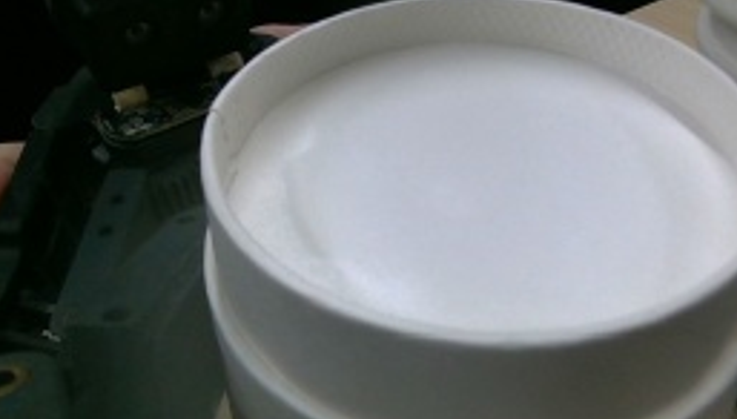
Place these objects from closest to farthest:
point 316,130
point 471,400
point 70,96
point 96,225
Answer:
point 471,400 → point 316,130 → point 96,225 → point 70,96

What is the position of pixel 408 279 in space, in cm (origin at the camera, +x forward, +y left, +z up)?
(6.2, -0.4, -0.7)

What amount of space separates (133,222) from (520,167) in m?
0.101

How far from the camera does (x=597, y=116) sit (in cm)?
7.5

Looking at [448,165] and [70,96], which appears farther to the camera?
[70,96]

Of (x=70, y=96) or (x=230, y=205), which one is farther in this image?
(x=70, y=96)

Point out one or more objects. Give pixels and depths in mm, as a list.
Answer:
- cup [480,271]: 62 mm

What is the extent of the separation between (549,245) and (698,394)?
0.020 meters

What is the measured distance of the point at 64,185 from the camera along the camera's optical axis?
15.4 cm

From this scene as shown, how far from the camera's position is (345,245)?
0.065 meters

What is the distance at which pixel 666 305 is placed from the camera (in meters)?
0.051

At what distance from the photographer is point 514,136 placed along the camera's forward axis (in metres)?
0.073

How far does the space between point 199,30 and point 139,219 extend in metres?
0.053

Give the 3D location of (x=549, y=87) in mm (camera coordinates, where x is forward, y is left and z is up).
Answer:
(79, -23, 16)

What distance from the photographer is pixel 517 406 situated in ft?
0.173

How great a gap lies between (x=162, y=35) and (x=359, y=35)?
0.305 feet

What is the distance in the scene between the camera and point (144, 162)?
0.158 m

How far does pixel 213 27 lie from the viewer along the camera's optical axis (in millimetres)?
165
